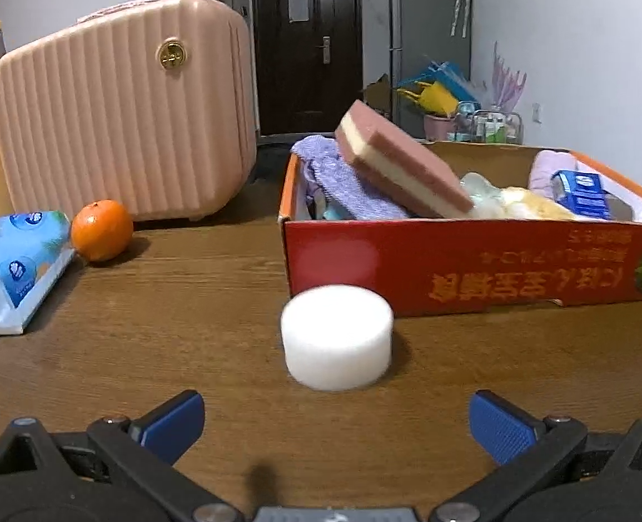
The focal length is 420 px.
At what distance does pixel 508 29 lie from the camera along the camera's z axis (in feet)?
5.97

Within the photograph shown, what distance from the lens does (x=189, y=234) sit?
412 mm

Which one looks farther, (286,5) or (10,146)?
(286,5)

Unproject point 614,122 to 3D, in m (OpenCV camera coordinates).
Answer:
(0.901, -0.453, 1.006)

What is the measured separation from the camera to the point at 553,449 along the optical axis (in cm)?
7.5

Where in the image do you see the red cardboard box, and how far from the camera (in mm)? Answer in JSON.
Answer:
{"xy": [479, 265], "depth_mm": 248}

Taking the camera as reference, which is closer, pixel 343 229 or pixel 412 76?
pixel 343 229

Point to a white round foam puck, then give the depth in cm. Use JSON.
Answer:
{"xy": [337, 338], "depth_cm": 20.7}

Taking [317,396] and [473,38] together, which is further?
[473,38]

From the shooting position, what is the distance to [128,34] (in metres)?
0.33

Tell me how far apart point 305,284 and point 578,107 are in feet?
4.83

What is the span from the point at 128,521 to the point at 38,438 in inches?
1.69

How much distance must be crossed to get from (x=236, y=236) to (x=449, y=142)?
0.826ft

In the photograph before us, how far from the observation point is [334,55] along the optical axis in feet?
14.04

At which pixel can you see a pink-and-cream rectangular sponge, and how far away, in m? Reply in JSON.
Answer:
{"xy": [404, 161], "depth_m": 0.268}

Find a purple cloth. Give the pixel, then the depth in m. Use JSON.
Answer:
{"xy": [346, 181], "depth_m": 0.295}

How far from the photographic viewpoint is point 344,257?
0.24 m

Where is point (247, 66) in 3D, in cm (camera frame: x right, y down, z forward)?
(-8.6, -22.6, 44.1)

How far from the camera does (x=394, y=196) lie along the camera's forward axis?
0.930 ft

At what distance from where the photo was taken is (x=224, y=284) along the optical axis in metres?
0.32
